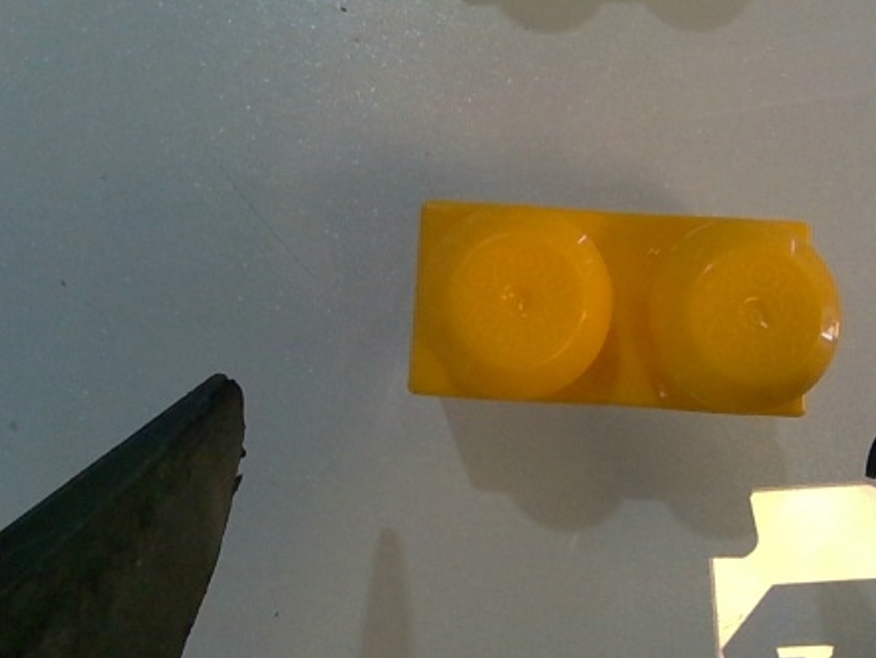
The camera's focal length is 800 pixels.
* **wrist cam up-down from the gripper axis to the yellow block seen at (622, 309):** up 0.3 cm
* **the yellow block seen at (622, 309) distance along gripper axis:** 1.8 cm
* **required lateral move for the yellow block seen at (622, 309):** right
